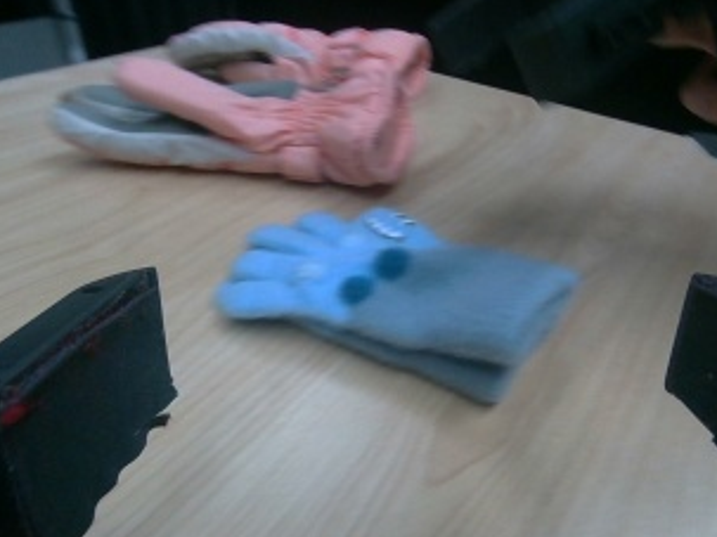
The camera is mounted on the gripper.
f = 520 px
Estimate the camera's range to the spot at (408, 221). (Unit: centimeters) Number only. 23.7
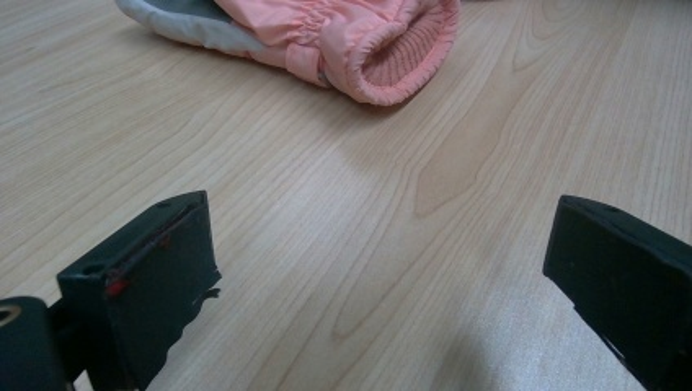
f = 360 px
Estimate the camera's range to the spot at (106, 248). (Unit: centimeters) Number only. 6.4
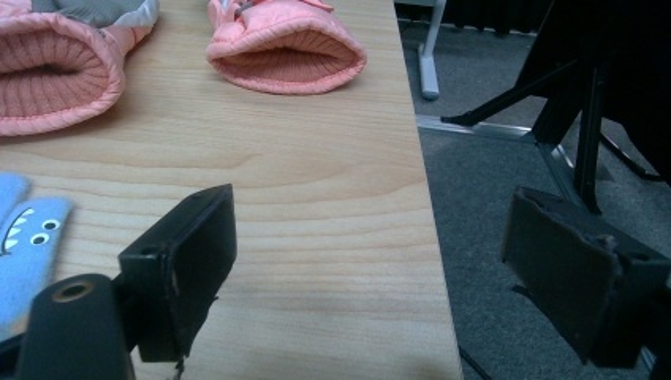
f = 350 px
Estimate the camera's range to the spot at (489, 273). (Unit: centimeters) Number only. 89.4
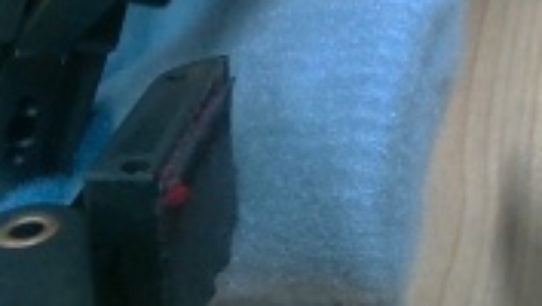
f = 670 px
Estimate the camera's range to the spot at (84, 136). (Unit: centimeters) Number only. 10.5
